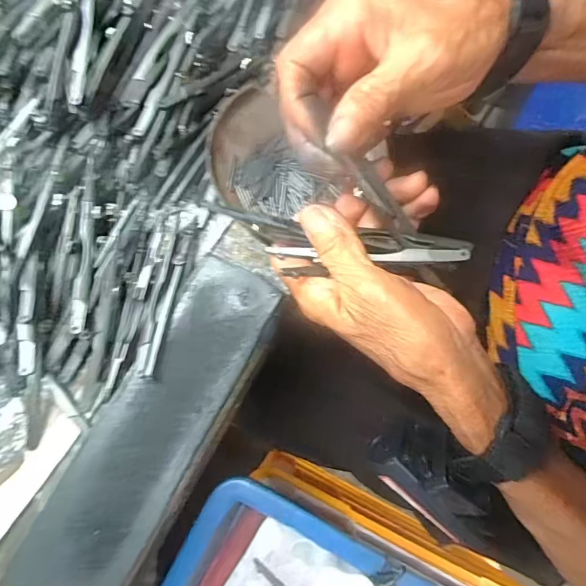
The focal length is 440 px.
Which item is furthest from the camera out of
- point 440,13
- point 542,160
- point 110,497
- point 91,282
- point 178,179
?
point 542,160

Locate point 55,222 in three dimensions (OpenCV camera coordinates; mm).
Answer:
(-150, -45, 286)

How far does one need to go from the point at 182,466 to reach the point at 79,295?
0.117 metres

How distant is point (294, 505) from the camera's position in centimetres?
28.7

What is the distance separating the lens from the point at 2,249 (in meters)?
0.264

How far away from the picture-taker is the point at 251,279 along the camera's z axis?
27.7 centimetres

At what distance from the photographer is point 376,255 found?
22.3 cm

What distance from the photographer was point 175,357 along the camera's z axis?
265 mm

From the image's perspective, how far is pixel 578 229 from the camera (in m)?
0.256

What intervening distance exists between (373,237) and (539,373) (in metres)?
0.154

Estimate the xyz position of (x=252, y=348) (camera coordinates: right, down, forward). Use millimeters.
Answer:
(-24, 34, 264)

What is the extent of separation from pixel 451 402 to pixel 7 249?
261 millimetres

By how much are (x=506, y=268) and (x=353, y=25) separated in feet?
0.701

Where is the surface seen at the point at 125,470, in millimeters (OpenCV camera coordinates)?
(-94, 100, 247)

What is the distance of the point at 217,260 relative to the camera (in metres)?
0.281

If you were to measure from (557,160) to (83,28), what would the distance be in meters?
0.388

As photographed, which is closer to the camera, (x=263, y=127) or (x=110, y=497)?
(x=110, y=497)

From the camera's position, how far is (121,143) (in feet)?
0.996

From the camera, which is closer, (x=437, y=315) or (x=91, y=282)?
(x=437, y=315)

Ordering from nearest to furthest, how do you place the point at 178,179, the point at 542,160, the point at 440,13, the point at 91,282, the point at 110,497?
the point at 440,13, the point at 110,497, the point at 91,282, the point at 178,179, the point at 542,160

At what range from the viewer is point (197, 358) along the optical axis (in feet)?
0.867

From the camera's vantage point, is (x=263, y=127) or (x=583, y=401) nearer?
(x=583, y=401)

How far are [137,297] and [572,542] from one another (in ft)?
0.877
